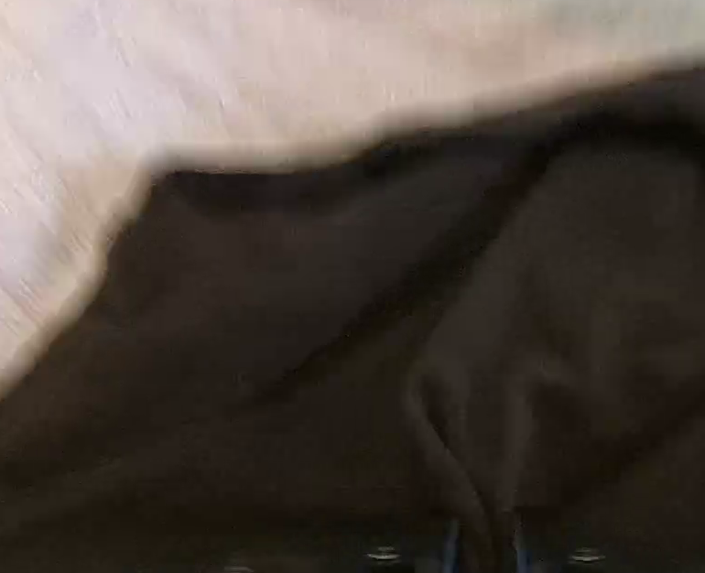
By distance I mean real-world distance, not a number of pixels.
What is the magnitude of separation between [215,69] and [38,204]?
0.09 metres

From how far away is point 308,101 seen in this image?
0.833 feet

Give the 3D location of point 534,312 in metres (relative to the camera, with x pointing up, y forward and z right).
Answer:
(-0.007, 0.184, 0.050)

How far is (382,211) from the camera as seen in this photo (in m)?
0.21

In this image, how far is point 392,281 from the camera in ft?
0.65

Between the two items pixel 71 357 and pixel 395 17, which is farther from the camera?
pixel 395 17

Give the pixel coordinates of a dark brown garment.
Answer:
[594, 323]

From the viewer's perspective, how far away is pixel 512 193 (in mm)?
209

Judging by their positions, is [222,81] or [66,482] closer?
[66,482]

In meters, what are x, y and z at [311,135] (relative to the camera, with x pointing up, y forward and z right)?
(0.054, 0.245, -0.016)

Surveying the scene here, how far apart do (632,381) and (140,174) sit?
0.18m

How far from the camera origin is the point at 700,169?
0.672 ft

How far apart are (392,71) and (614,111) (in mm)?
91

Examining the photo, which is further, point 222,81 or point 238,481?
point 222,81

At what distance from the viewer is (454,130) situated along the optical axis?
0.22 m

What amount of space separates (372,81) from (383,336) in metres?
0.12

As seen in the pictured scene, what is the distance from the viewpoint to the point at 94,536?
0.16m

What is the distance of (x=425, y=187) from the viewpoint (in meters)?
0.21
